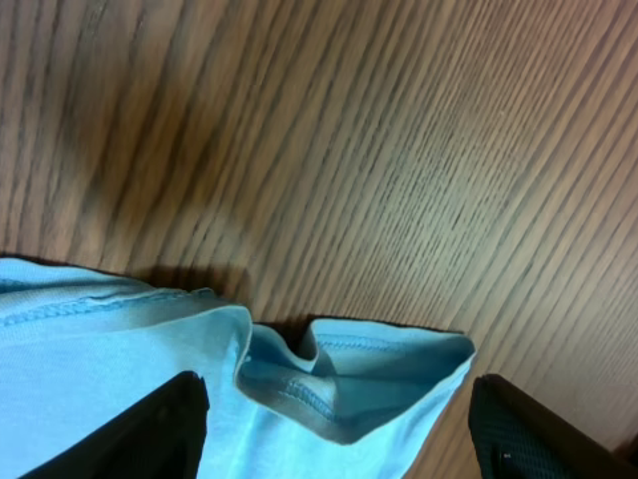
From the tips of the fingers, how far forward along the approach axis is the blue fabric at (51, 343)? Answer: 5.0 centimeters in the pointing direction.
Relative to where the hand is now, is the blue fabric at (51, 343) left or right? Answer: My answer: left.
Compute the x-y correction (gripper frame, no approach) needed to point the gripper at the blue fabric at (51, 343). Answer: The gripper should go 10.2 centimeters to the left and 2.7 centimeters down.
